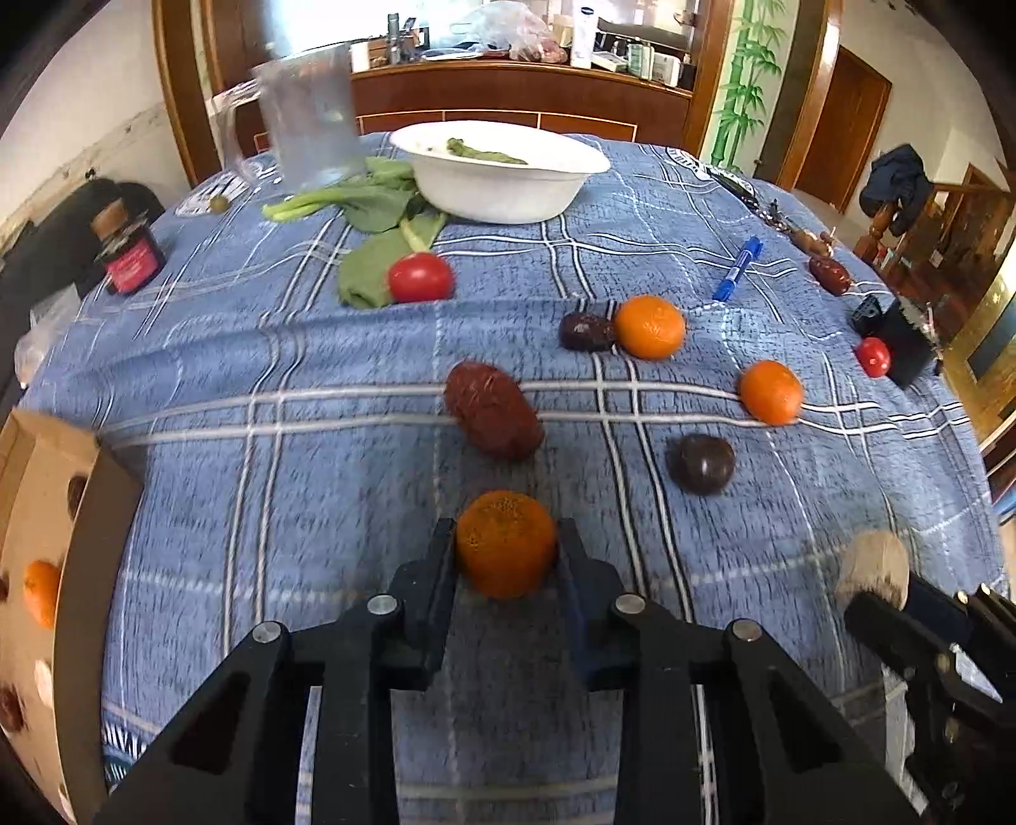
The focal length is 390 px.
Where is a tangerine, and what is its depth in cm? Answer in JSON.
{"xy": [506, 537], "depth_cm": 10.3}
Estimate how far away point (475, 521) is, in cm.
10.8
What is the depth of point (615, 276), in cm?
21.7
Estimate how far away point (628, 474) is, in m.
0.146
